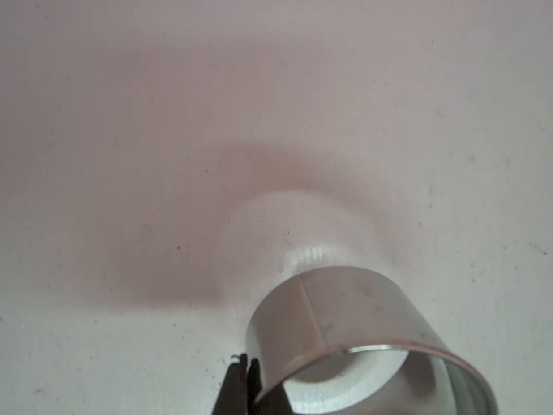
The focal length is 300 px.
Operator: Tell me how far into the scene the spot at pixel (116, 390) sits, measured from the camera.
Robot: I'd say 12.2 cm.
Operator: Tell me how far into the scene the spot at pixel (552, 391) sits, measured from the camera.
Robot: I'd say 14.6 cm.
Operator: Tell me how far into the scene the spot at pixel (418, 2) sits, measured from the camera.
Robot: I'd say 14.2 cm.
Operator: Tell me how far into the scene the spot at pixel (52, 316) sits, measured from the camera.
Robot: I'd say 11.8 cm.
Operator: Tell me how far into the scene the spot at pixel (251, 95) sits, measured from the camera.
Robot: I'd say 13.1 cm.
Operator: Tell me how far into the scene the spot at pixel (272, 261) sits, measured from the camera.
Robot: I'd say 13.1 cm.
